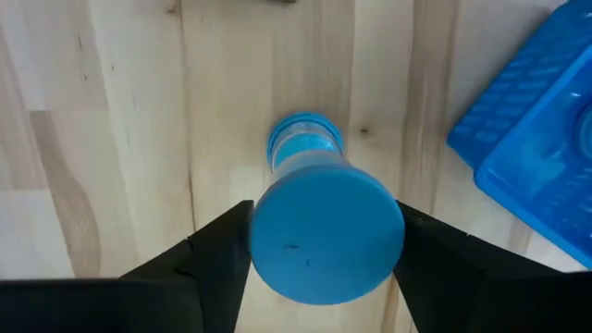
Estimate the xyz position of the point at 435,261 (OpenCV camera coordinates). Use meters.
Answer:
(0.035, 0.024, 0.074)

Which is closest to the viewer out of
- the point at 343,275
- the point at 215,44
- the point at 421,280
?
the point at 421,280

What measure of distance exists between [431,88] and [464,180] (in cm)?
6.5

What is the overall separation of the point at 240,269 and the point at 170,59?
4.89 inches

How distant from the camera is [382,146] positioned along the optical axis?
18.2cm

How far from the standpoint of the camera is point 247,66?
0.16 meters

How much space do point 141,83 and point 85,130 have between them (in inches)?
1.73

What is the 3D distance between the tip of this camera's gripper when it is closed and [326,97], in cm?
8.3

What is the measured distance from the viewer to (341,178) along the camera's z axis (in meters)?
0.09

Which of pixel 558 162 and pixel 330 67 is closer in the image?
pixel 330 67

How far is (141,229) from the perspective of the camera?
0.19 m

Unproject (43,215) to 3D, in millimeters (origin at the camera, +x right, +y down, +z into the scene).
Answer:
(-156, 32, 184)

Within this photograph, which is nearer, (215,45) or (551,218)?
(215,45)

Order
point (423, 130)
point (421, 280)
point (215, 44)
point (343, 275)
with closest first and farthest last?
point (421, 280) < point (343, 275) < point (215, 44) < point (423, 130)

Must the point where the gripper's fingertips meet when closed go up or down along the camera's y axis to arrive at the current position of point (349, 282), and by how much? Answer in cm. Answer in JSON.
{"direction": "down", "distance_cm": 2.3}

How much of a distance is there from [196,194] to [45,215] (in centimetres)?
9.5

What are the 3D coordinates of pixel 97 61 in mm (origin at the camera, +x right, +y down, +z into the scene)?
(-105, -54, 157)

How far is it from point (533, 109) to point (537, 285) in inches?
3.96

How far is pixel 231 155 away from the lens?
17.9cm

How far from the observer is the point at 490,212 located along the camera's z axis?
0.20 metres

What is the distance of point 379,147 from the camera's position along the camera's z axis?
0.599 feet

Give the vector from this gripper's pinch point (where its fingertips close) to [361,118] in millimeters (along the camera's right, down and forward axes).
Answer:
(28, -45, 66)

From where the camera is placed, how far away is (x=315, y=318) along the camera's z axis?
22.3 cm

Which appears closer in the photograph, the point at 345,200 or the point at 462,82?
the point at 345,200

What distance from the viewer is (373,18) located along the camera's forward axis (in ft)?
0.52

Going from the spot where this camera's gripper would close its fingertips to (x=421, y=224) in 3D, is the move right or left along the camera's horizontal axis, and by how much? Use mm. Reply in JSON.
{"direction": "right", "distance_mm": 25}

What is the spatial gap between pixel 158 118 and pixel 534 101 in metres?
0.18
